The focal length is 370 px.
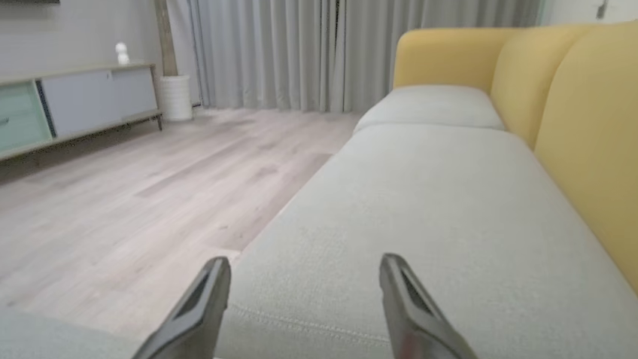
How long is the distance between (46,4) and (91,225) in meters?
1.778

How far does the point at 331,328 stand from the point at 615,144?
0.653 meters

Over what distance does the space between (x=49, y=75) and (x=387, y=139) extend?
196.9 cm

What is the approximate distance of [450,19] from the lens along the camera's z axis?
10.600ft

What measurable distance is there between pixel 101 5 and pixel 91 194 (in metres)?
1.765

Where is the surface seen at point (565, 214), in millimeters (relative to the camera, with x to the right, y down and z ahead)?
(435, 63, 668)

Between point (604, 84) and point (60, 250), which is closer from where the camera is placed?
point (604, 84)

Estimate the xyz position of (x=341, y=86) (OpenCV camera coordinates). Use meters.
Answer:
(0.198, -0.843, 3.623)

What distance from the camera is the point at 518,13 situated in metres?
3.093

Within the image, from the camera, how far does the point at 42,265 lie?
1.135m

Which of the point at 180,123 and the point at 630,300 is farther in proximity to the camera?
the point at 180,123

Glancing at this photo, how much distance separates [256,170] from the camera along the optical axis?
79.84 inches

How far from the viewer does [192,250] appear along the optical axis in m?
1.231

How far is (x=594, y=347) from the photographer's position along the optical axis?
37.5cm

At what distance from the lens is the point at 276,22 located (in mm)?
3608

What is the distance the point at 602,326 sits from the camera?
400mm

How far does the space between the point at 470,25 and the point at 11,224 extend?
131.38 inches

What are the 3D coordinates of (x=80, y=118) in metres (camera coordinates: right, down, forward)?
(-1.457, -0.373, 2.246)

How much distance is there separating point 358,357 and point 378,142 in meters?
0.795

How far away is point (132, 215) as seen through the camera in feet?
4.909

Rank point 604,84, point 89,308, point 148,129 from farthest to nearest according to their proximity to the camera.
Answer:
point 148,129 → point 89,308 → point 604,84

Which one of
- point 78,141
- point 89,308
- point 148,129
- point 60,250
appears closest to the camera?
point 89,308

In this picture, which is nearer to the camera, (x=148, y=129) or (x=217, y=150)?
(x=217, y=150)
